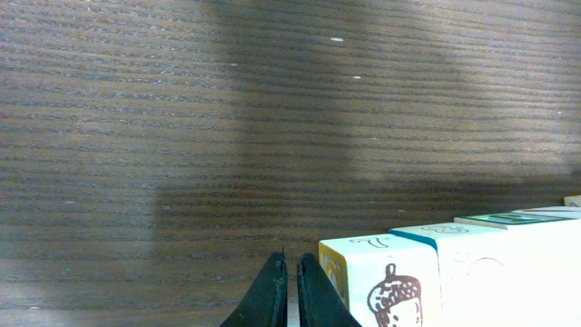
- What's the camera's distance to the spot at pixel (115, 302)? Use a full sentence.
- As far as I can tell, the spot at pixel (115, 302) is 98 mm from the camera.
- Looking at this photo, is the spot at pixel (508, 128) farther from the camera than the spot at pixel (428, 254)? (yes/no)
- Yes.
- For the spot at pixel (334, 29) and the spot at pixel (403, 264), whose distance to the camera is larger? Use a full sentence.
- Of the spot at pixel (334, 29) and the spot at pixel (403, 264), the one farther from the camera is the spot at pixel (334, 29).
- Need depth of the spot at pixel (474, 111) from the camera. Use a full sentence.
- The camera sees the spot at pixel (474, 111) at a depth of 135 mm.
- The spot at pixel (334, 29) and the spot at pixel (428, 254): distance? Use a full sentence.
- The estimated distance from the spot at pixel (428, 254) to the spot at pixel (334, 29) is 94 mm.
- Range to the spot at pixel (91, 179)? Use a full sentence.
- The distance between the lens and the spot at pixel (91, 179) is 100 mm.
